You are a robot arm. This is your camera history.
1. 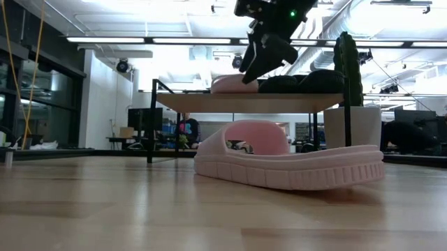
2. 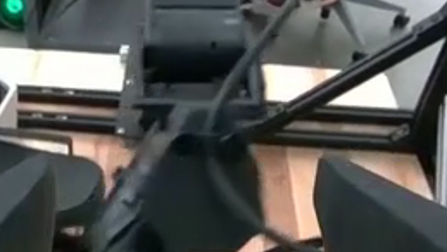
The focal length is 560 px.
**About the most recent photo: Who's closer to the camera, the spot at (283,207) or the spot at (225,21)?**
The spot at (225,21).

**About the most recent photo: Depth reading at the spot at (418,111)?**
~80.5cm.

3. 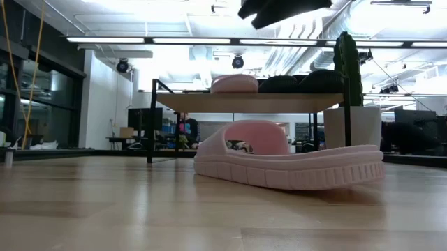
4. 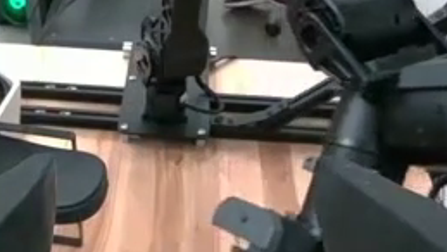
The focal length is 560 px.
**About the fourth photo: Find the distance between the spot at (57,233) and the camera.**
~66.5cm.

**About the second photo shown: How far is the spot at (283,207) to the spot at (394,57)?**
~23.3cm.

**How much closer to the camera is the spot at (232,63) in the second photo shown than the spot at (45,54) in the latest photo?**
54.5cm.

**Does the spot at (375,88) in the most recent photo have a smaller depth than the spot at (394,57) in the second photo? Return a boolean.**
True

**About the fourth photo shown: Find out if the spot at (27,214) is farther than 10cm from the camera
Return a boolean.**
False

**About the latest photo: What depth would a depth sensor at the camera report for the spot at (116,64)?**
~89.4cm.

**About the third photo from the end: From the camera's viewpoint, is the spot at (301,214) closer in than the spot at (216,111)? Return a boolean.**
False

